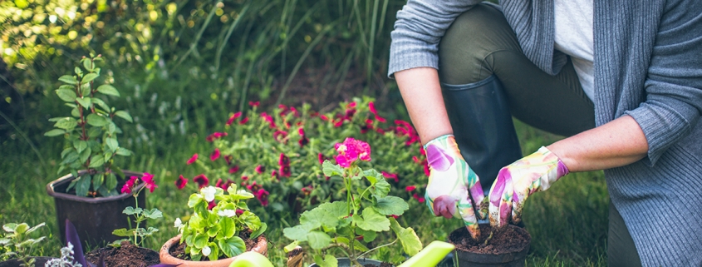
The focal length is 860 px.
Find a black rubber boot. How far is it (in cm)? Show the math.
Position in the image: (483, 127)
Edge pixels: (469, 84), (487, 195)
Apparent size = √((487 - 469)² + (195 - 84)²) = 112 px
Real size ≈ 22.8 cm
Distance = focal length × real size / apparent size = 860 × 22.8 / 112 = 175.1 cm
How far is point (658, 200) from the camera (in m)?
1.588
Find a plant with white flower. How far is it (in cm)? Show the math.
Position in the image: (218, 223)
Edge pixels: (185, 244), (252, 197)
Apparent size = √((252 - 185)² + (244 - 197)²) = 82 px
Real size ≈ 14.0 cm
Distance = focal length × real size / apparent size = 860 × 14.0 / 82 = 146.8 cm
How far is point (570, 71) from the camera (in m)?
1.770
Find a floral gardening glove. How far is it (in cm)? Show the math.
Position in the image: (453, 184)
Edge pixels: (434, 139), (474, 238)
Apparent size = √((474 - 434)² + (238 - 139)²) = 107 px
Real size ≈ 19.8 cm
Distance = focal length × real size / apparent size = 860 × 19.8 / 107 = 159.1 cm
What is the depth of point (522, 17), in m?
1.686
